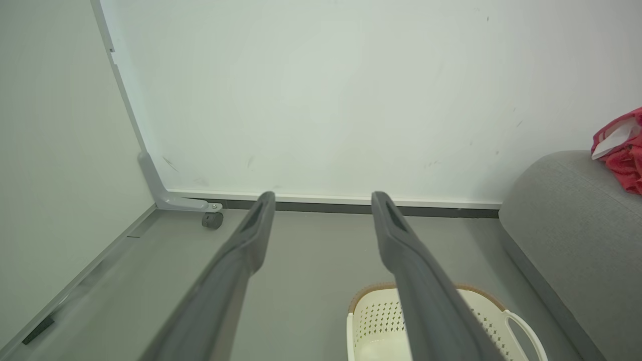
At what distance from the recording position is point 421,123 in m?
0.663

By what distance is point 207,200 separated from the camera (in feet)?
2.610

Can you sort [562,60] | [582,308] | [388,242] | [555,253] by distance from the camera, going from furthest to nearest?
[562,60], [555,253], [582,308], [388,242]

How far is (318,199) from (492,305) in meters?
0.517

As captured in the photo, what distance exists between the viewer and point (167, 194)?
72.5 cm

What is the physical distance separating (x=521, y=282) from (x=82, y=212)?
1.084 meters

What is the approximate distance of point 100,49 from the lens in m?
0.513

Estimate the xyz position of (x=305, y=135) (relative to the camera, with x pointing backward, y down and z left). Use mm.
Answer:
(-688, -155, 49)

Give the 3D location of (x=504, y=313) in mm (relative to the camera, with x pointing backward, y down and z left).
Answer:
(-417, 221, -325)

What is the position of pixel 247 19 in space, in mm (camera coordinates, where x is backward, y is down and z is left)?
(-545, -394, 174)

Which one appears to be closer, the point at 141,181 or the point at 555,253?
the point at 555,253

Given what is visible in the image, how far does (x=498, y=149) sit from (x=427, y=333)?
81.3 centimetres

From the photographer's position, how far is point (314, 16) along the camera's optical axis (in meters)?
0.541

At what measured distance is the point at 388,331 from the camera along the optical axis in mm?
511

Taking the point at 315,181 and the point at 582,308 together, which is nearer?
the point at 582,308

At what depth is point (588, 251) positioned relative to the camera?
0.430 meters

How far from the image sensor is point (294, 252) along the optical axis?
68.8 cm

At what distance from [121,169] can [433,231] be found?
90.4 centimetres

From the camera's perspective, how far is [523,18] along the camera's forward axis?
1.724 feet

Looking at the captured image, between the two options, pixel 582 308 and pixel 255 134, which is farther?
pixel 255 134

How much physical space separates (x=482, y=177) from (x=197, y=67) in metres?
0.872

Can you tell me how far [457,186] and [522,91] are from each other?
305 mm

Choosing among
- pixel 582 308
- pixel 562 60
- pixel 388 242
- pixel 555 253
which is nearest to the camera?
pixel 388 242
